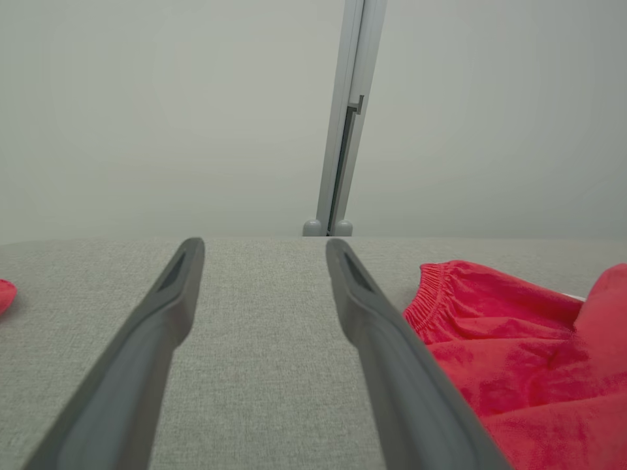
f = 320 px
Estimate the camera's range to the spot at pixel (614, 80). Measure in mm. Roughly 654mm
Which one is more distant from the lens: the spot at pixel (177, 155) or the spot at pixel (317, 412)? The spot at pixel (177, 155)
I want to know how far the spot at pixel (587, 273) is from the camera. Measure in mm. Roughly 388mm
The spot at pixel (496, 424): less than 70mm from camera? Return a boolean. False
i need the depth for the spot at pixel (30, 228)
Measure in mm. Roughly 613mm
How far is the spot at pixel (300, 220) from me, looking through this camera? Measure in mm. Roughly 707mm
